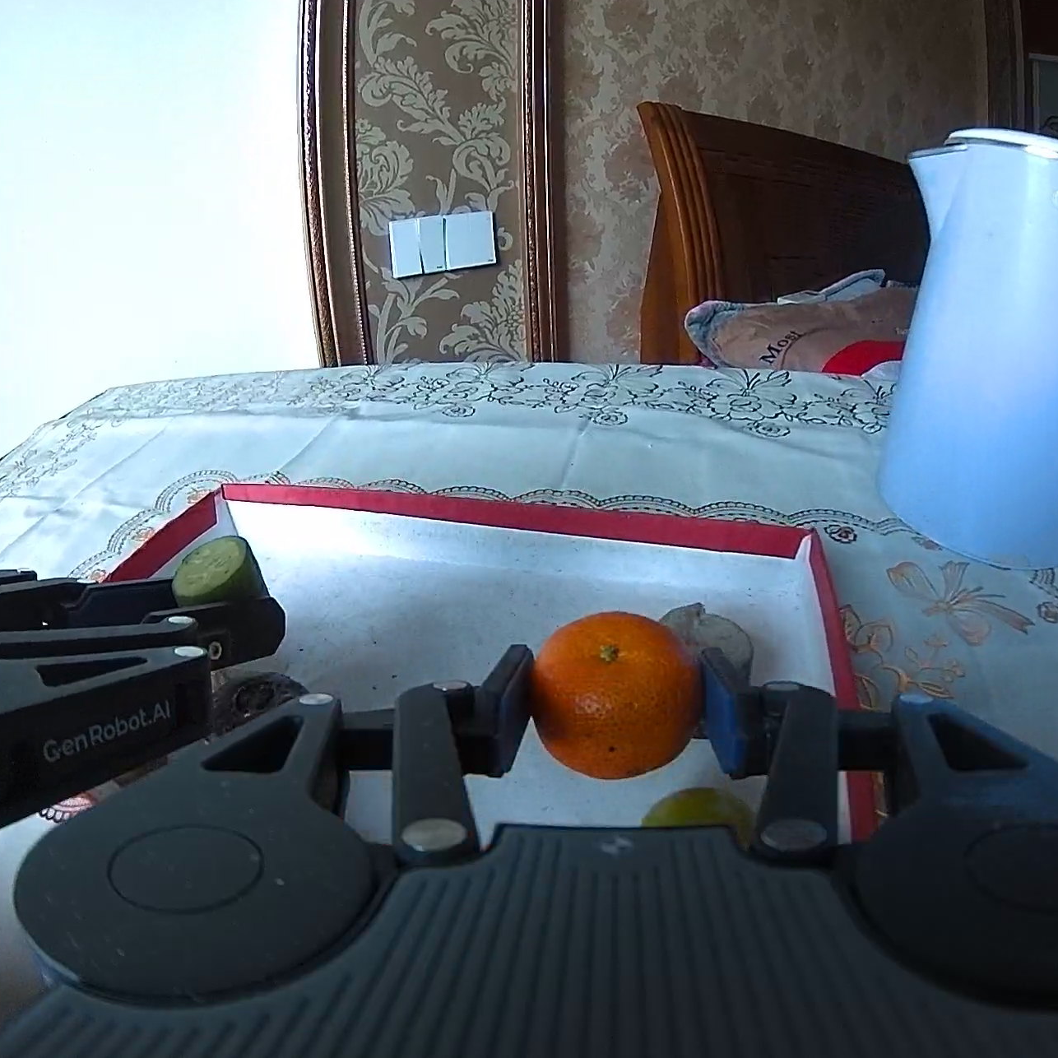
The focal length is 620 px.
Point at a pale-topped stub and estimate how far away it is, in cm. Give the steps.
Position in the image: (712, 633)
Endpoints: (667, 612), (752, 659)
Size in pixels = sqrt((752 - 667)**2 + (659 - 612)**2) = 97 px
Actual size ~ 3.4 cm
Depth = focal length * actual size / size in pixels = 620 * 3.4 / 97 = 21.7 cm
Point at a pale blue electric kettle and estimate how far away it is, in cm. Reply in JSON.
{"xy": [1020, 351], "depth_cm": 25.7}
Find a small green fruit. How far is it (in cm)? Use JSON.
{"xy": [699, 808], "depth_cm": 14.7}
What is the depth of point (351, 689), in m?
0.219
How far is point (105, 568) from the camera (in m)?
0.281
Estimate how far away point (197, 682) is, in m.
0.109
